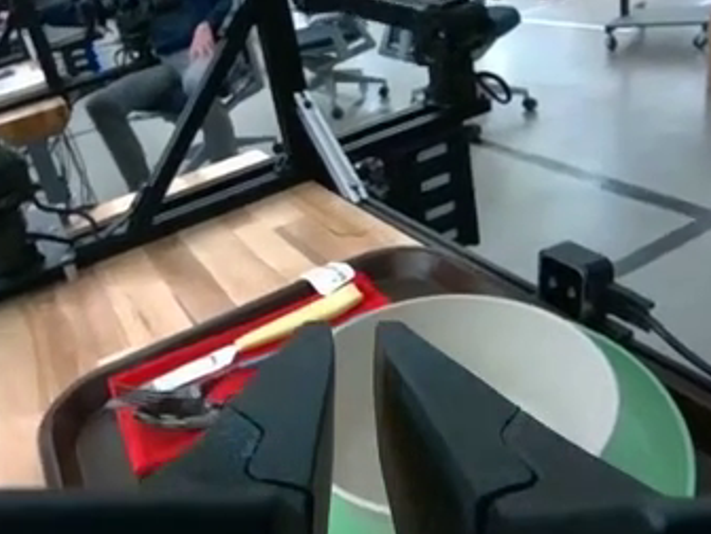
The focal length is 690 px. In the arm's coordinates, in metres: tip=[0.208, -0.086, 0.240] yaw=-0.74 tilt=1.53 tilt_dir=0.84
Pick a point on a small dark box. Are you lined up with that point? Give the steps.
Small dark box: at (574, 276)
Where the gripper would land if it went straight down: below the image
Offset right in the image ≈ 0.145 m
Offset up in the image ≈ 0.337 m
Image right, in the arm's axes = (cos(yaw), sin(yaw)) = (cos(-0.74), sin(-0.74)) = (0.738, -0.674)
Image up, in the arm's axes = (-sin(yaw), cos(yaw)) = (0.674, 0.738)
Move = offset right × image right + offset up × image up = 0.145 × (0.738, -0.674) + 0.337 × (0.674, 0.738) = (0.334, 0.151) m
Goal = tip + move = (0.208, -0.086) + (0.334, 0.151) = (0.542, 0.065) m
Length of the move = √(0.334² + 0.151²) = 0.367 m
Lined up (within 0.02 m)? 0.367 ≥ 0.02, so no
